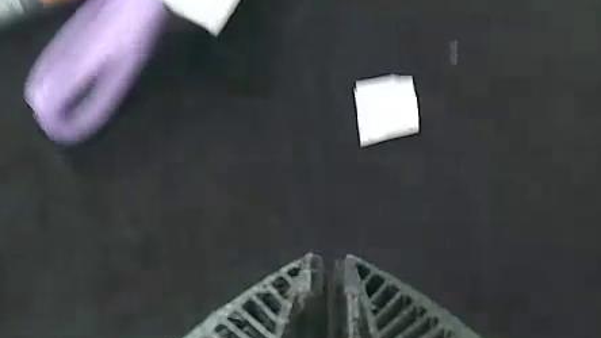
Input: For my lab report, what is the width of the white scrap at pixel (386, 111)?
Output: 0.9 in
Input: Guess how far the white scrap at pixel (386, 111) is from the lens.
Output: Somewhere near 8.7 in.
